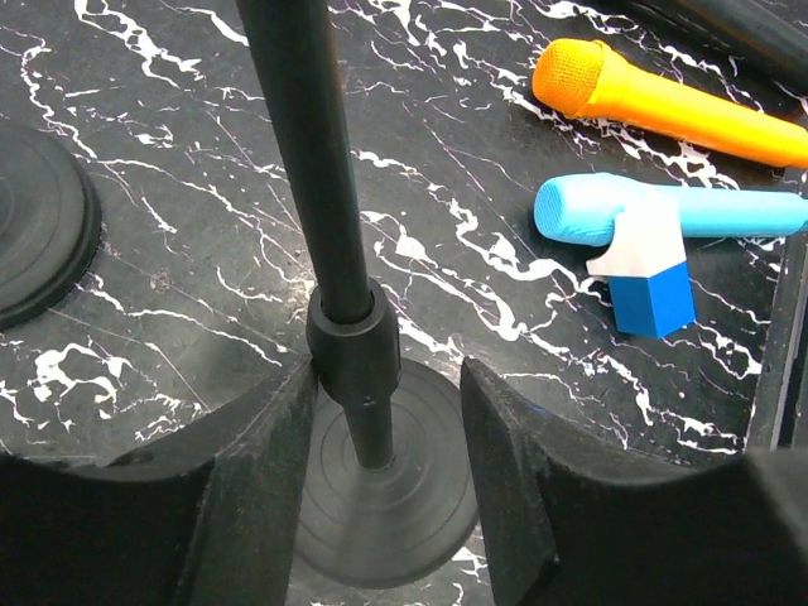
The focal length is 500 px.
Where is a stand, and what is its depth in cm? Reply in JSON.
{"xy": [48, 202], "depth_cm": 24.5}
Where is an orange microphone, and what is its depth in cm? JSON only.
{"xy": [582, 78], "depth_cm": 31.7}
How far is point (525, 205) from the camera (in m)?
0.33
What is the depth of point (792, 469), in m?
0.03
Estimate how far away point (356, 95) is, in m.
0.32
